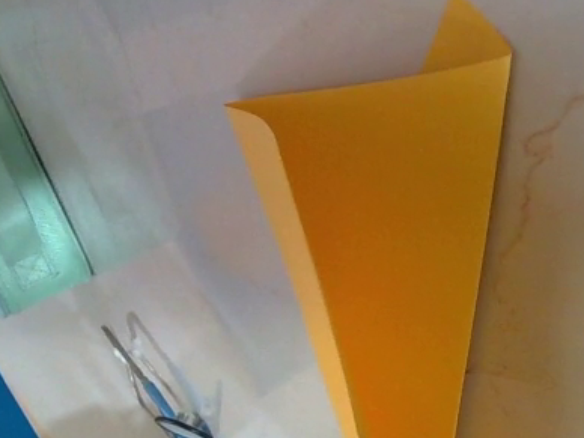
Q: Which one is less deep in the scene, the point at (363, 249) or the point at (143, 185)?
A: the point at (363, 249)
Q: Which one is less deep in the scene, the point at (280, 316) or the point at (530, 322)?
A: the point at (530, 322)
Q: Which one is less deep in the scene, the point at (2, 219) or the point at (268, 404)?
A: the point at (268, 404)
